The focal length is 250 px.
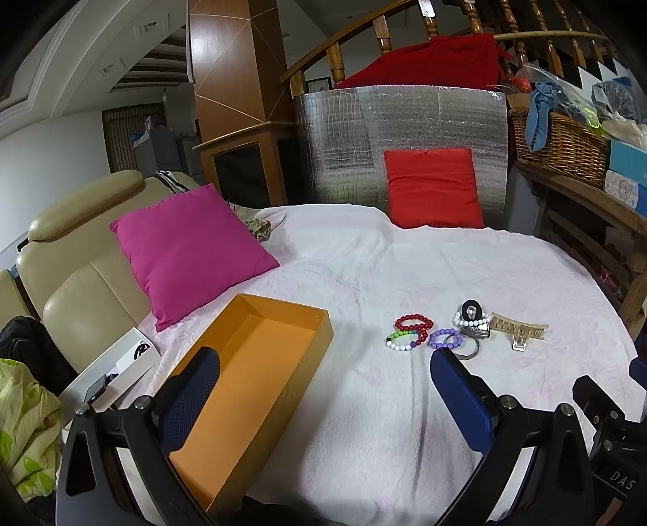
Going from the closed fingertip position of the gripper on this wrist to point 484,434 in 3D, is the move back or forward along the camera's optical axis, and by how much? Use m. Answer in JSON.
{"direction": "back", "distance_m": 0.075}

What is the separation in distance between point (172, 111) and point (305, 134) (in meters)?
4.975

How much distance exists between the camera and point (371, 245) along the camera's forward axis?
0.721 meters

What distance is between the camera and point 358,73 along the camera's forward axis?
0.851 metres

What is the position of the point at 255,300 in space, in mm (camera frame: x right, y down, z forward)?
(-130, 44, 463)

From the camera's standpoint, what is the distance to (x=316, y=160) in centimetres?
113.2

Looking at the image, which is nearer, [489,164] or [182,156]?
[489,164]

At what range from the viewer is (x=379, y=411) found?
11.81 inches

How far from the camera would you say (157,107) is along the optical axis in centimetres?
329.9

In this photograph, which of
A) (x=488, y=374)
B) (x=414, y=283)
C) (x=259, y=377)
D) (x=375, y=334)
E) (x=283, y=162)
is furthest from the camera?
(x=283, y=162)

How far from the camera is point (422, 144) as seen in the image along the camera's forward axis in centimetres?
95.3

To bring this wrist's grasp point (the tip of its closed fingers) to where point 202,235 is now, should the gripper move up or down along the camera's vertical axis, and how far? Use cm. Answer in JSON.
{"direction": "up", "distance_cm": 14.7}

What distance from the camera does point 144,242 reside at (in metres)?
0.522

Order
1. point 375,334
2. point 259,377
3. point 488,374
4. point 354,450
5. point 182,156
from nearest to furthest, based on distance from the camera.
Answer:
1. point 354,450
2. point 488,374
3. point 259,377
4. point 375,334
5. point 182,156

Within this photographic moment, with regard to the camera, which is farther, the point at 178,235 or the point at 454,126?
the point at 454,126

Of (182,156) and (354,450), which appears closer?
(354,450)

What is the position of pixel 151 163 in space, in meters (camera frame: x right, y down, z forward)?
(-2.975, -1.972, 3.208)

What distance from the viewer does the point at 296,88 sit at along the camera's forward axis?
38.97 inches

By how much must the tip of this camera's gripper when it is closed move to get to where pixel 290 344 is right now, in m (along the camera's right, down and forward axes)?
(-0.058, 0.082, 0.292)

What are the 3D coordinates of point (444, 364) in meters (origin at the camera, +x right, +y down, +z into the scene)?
(0.054, 0.039, 0.097)

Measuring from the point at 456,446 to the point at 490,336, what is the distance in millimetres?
213

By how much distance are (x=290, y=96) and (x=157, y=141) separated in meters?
3.676

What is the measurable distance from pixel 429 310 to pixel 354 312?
0.149 m

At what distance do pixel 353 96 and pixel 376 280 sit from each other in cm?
88.6

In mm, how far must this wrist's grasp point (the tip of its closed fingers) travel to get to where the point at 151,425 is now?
95

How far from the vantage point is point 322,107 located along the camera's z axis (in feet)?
3.161

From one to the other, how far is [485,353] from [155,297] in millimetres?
708
